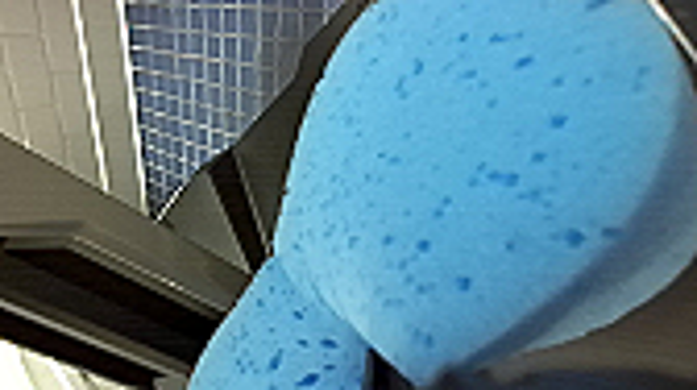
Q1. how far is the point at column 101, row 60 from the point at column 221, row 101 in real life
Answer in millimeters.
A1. roughly 405 mm

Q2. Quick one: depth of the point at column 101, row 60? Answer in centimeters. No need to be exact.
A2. roughly 95 cm

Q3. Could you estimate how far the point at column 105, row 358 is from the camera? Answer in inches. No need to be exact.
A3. roughly 10 in

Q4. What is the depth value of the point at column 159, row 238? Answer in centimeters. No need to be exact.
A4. roughly 24 cm

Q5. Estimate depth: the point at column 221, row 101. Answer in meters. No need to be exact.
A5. roughly 0.83 m

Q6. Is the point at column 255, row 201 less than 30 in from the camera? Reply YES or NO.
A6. YES

